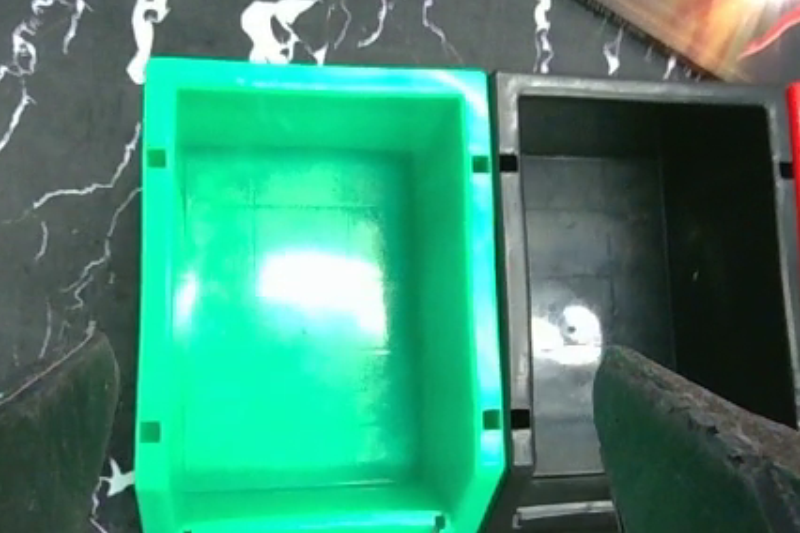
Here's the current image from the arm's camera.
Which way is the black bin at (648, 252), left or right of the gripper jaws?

Looks like right.

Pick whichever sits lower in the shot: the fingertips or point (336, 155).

In the shot, the fingertips appear lower than point (336, 155).

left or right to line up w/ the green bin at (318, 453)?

That's left.

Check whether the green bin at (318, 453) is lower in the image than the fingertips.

Yes.

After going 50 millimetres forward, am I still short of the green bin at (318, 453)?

yes

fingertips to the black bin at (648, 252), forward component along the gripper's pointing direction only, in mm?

I'd say 161 millimetres.

